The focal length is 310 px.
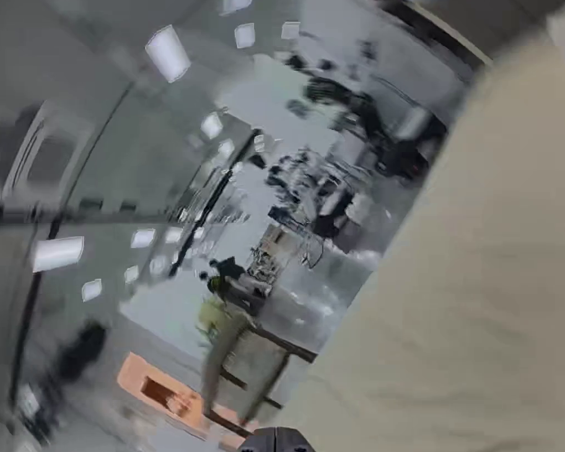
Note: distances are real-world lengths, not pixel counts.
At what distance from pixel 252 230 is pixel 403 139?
5.49m

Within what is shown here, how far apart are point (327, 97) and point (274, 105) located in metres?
3.62

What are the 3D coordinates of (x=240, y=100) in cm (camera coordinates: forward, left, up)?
(609.0, 81.4, 255.9)

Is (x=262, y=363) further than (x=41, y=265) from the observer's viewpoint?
No

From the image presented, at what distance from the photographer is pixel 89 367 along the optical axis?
6144 millimetres

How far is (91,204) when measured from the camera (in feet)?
21.42

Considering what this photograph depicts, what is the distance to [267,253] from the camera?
749.4cm

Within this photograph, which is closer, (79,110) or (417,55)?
(417,55)

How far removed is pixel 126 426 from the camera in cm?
586.8

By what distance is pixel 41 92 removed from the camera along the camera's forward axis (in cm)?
374.5

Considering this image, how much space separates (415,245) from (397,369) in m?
0.36

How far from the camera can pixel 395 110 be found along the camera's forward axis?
3727 mm

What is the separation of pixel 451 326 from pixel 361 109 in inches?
98.83

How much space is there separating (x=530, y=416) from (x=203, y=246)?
7772 mm

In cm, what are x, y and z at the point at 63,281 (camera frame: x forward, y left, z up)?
(643.5, 538.6, -112.3)

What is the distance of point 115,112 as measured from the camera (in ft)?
19.25

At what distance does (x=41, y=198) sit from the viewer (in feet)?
9.50

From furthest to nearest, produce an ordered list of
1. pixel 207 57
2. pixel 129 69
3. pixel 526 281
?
1. pixel 207 57
2. pixel 129 69
3. pixel 526 281

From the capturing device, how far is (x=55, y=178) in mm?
3017

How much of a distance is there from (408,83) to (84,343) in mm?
7555

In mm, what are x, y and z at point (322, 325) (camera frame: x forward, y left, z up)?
(2694, -369, -884)

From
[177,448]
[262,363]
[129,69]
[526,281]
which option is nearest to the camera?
[526,281]

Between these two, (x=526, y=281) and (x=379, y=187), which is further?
(x=379, y=187)
